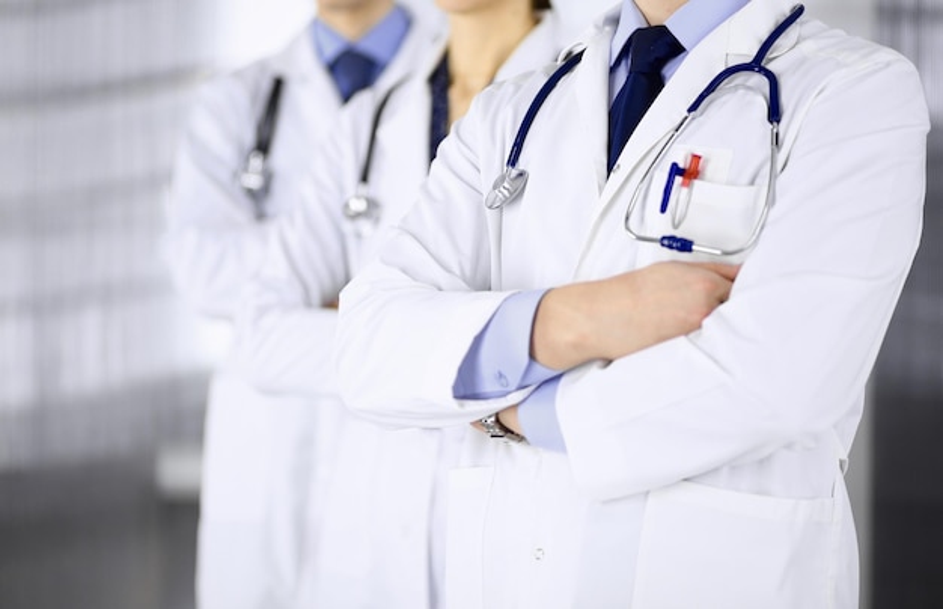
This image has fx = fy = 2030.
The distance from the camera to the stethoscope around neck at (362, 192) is 8ft.
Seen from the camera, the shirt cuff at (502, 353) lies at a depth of 6ft.
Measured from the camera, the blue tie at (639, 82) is 6ft away.
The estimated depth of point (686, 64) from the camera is 6ft.
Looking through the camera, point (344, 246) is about 8ft away.
